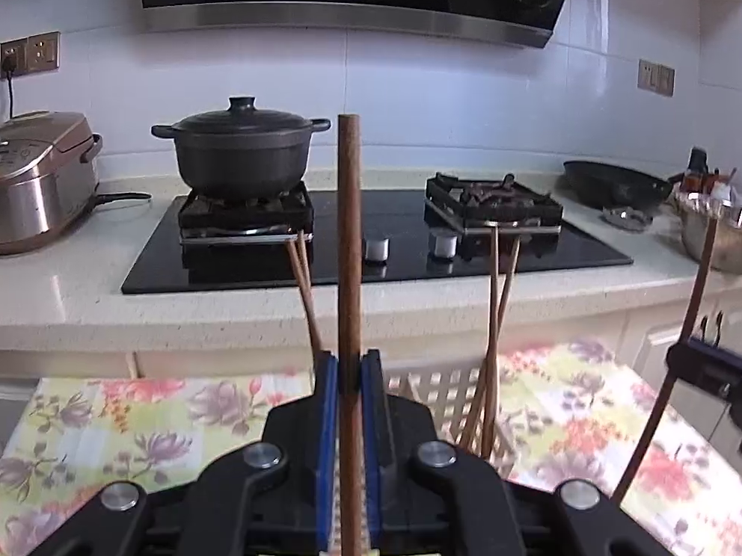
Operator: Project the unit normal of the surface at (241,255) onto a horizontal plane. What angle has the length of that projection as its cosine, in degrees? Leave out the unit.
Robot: 87
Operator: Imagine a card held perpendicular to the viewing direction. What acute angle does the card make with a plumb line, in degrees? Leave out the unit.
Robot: 25
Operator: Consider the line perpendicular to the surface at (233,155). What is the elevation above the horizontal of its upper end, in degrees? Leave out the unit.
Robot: 12
